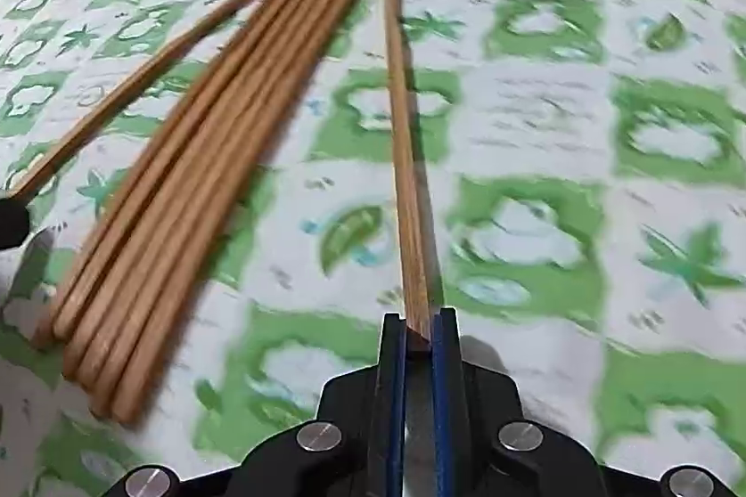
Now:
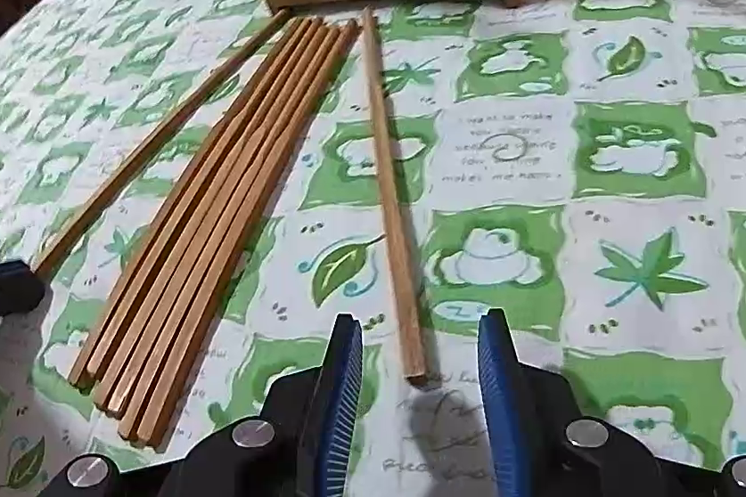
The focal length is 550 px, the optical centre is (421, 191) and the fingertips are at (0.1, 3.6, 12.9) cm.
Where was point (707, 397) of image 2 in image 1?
out of view
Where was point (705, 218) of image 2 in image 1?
out of view
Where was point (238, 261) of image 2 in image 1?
[231, 216]
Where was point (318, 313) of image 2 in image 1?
[328, 283]
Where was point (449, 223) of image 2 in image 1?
[478, 190]
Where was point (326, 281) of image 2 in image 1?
[337, 246]
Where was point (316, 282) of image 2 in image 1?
[325, 247]
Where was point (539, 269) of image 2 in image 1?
[578, 250]
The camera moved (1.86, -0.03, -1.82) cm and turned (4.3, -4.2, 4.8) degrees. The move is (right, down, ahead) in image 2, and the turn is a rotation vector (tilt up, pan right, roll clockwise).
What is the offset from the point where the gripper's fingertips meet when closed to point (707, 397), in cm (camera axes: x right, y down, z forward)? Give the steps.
Match in image 1: out of view, so can't triangulate
Estimated depth ≈ 11.4 cm
Right of the camera ≈ 7.0 cm
Down from the camera ≈ 5.0 cm
From the fingertips = (right, down, depth) - fingertips = (7.0, 5.0, 11.4) - (0.1, 3.6, 12.9) = (6.9, 1.4, -1.5) cm
If I closed now, would that point be between the fingertips? no
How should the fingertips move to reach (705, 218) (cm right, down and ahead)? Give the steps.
Match in image 1: out of view, so can't triangulate
Estimated depth ≈ 14.6 cm
Right of the camera ≈ 8.3 cm
Down from the camera ≈ 0.8 cm
From the fingertips = (right, down, depth) - fingertips = (8.3, 0.8, 14.6) - (0.1, 3.6, 12.9) = (8.2, -2.8, 1.7) cm
If I closed now, would that point be between the fingertips? no
